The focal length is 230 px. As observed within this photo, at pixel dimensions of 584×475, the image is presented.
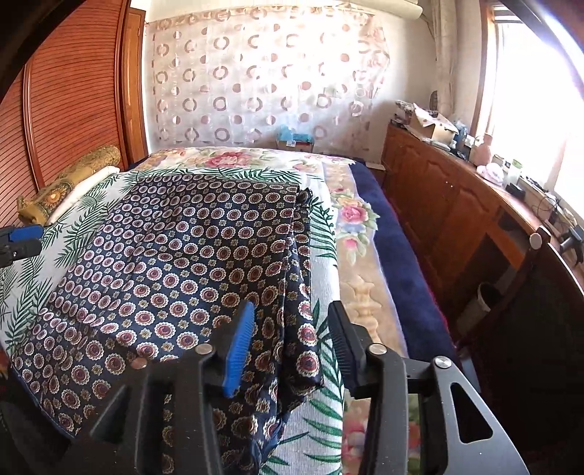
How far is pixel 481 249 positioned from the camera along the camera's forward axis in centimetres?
78.1

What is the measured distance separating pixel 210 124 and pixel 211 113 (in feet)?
0.349

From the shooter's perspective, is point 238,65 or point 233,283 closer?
point 233,283

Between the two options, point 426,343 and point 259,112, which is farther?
point 259,112

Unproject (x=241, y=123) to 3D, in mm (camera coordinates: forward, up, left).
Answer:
(1800, 1146, 447)

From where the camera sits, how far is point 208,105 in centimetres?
167.1

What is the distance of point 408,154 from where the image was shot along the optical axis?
4.675 feet

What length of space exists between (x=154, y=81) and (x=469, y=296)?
2.988 meters

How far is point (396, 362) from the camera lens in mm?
67

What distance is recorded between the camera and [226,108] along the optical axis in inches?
66.99

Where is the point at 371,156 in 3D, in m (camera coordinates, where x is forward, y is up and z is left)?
(1.924, 0.877, -0.753)

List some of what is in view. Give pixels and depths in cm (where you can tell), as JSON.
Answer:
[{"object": "wooden cabinet", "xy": [456, 205], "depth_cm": 95.1}, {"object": "wooden slatted door", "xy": [73, 102]}]

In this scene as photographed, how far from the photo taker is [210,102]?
1655 millimetres

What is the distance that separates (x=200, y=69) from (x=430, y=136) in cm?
195.1

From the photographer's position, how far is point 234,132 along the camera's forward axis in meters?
1.852

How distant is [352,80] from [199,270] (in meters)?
2.013

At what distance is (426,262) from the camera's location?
4.061 ft

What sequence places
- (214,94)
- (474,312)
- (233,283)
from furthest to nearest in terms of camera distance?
(214,94) → (474,312) → (233,283)
